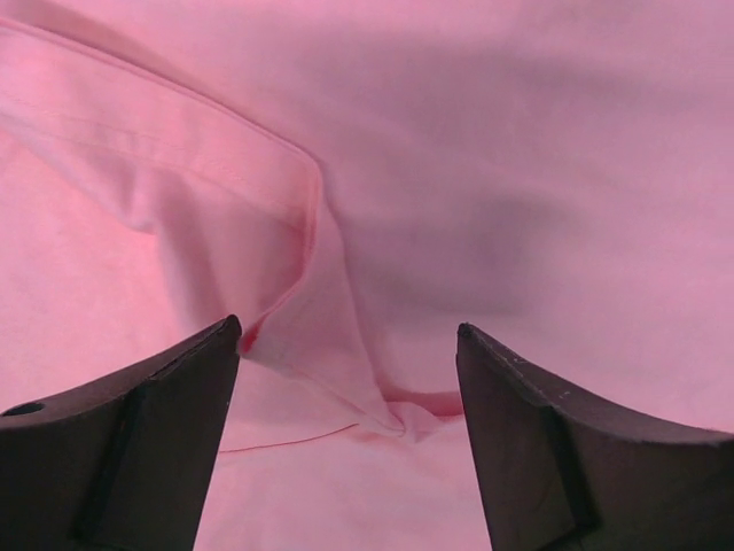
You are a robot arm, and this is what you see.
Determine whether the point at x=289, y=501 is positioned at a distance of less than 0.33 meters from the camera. Yep
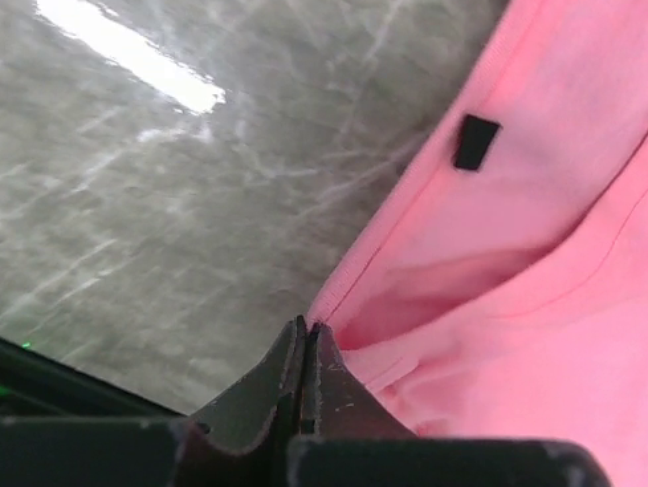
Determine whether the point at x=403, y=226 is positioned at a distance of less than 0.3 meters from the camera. Yep
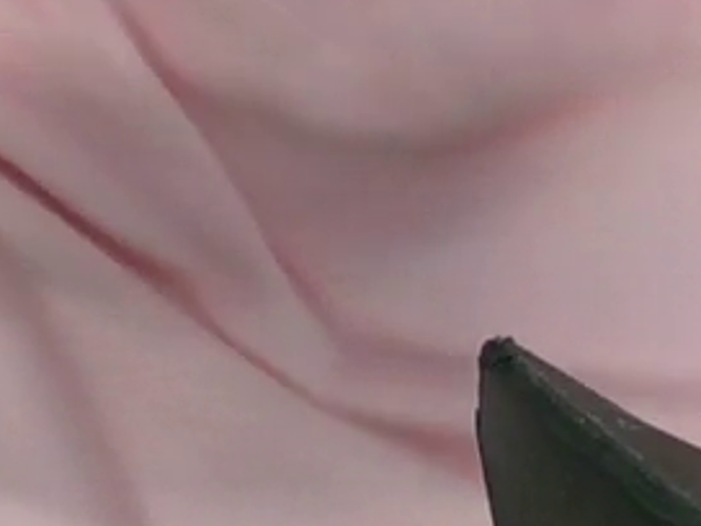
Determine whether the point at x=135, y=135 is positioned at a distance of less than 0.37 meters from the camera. Yep
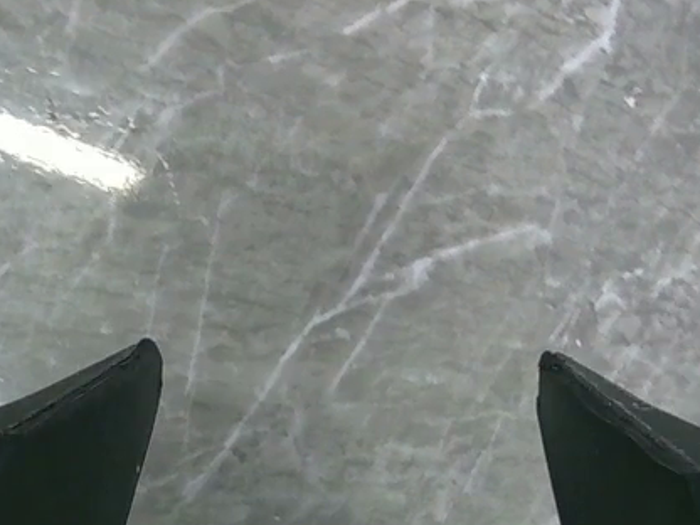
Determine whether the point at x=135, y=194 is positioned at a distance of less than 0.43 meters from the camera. Yep
